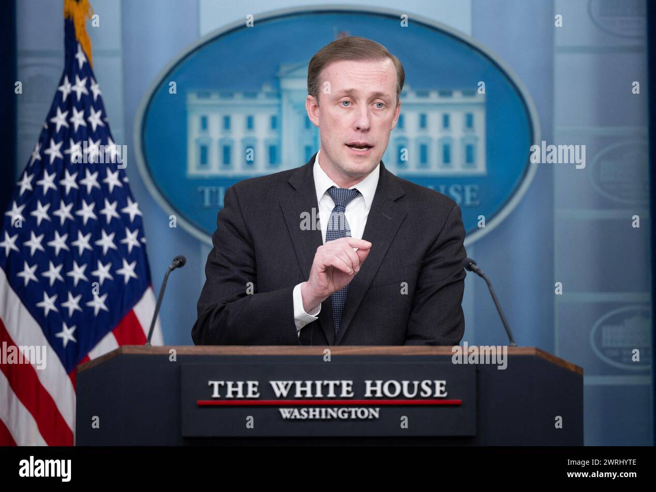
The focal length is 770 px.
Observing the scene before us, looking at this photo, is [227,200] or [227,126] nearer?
[227,200]

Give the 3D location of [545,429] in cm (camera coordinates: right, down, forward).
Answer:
(52, 44, 186)

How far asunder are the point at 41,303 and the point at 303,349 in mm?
2835

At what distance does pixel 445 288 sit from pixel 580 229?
2.77 m

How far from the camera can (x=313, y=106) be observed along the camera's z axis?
272cm

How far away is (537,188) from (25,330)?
3.18 m

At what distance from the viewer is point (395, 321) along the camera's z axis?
238 centimetres

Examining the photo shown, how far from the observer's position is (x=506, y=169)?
481 centimetres

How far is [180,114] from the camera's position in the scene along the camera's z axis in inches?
190

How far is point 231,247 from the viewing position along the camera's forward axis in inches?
98.1

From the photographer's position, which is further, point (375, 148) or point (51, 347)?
point (51, 347)

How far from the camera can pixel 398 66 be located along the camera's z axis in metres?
2.62

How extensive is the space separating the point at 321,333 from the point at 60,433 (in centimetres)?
252

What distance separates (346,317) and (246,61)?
291cm

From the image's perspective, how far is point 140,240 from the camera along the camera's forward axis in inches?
175

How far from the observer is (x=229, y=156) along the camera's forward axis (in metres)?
4.86

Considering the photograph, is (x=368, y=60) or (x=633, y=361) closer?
(x=368, y=60)

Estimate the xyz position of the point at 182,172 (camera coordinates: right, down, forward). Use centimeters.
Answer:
(-91, -46, 482)

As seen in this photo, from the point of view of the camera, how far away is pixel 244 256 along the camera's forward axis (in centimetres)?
248

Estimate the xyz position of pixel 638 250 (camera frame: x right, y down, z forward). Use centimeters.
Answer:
(199, 3, 494)

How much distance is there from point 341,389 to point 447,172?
320 centimetres
